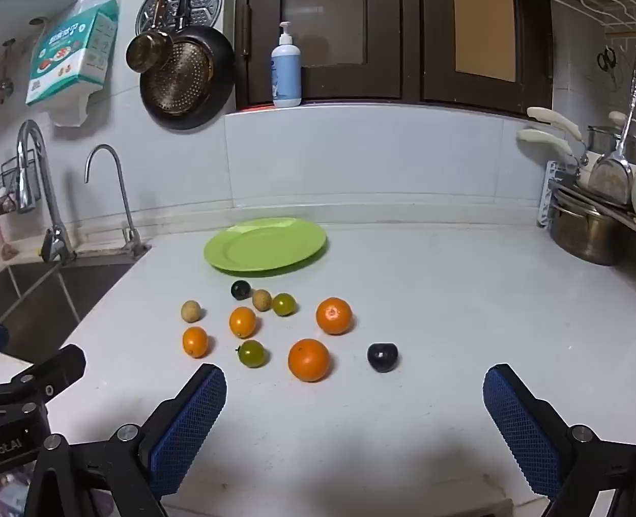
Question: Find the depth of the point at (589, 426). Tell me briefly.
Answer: Depth: 177 millimeters.

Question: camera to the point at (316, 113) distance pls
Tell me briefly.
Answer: Its depth is about 568 millimeters.

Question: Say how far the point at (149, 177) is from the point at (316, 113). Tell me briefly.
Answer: I'd say 402 millimeters.

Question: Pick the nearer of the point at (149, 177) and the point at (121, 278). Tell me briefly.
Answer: Going with the point at (121, 278).

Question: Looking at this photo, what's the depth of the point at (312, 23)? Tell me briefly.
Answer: Roughly 548 millimeters.

